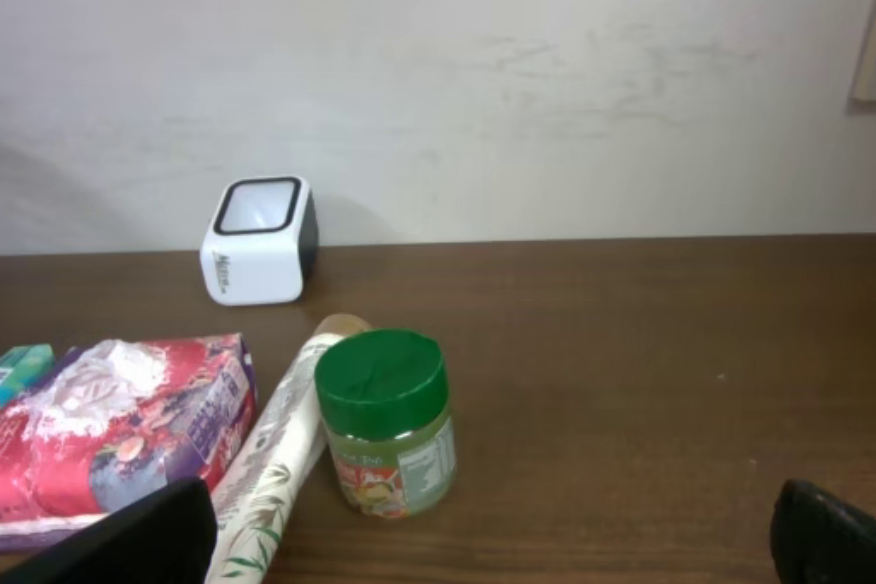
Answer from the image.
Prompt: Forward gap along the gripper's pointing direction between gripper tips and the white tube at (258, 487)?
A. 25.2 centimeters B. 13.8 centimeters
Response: B

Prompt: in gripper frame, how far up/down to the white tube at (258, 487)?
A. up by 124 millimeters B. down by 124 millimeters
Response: B

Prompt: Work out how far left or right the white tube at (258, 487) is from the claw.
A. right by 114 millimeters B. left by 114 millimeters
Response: B

